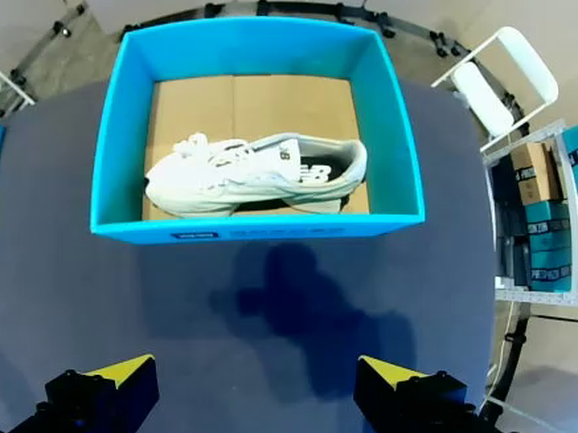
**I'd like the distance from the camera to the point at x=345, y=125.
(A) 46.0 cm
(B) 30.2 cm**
A

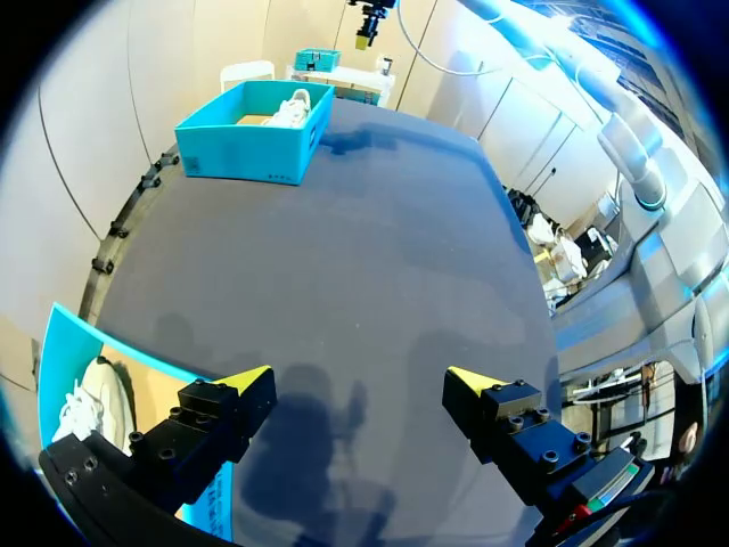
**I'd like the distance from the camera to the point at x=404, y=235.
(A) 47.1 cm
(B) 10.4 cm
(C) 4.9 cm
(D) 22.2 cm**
A

